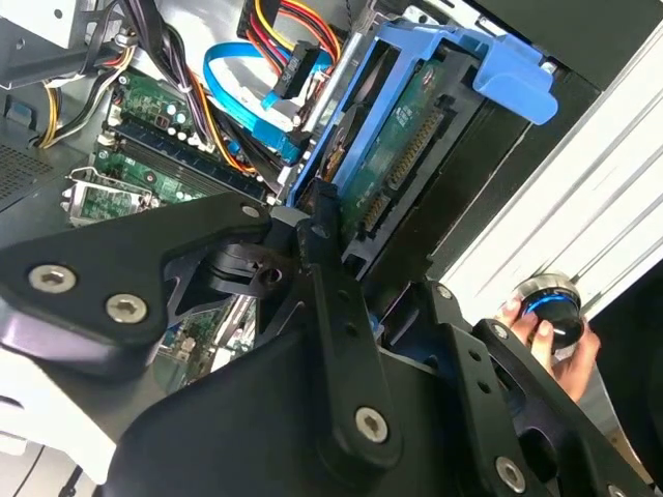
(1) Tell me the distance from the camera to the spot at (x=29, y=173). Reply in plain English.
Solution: The camera depth at the spot at (x=29, y=173) is 12.5in.
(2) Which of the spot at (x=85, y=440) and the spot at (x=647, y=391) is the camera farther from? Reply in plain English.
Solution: Between the spot at (x=647, y=391) and the spot at (x=85, y=440), the one that lies farther from the camera is the spot at (x=647, y=391).
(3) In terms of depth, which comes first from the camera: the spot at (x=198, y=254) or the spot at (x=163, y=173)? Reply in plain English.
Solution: Between the spot at (x=198, y=254) and the spot at (x=163, y=173), the one more in the foreground is the spot at (x=198, y=254).
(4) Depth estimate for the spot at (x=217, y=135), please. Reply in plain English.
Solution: The image puts the spot at (x=217, y=135) at a depth of 11.8in.
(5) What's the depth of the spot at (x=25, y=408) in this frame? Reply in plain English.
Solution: As far as I can tell, the spot at (x=25, y=408) is 2.5in from the camera.
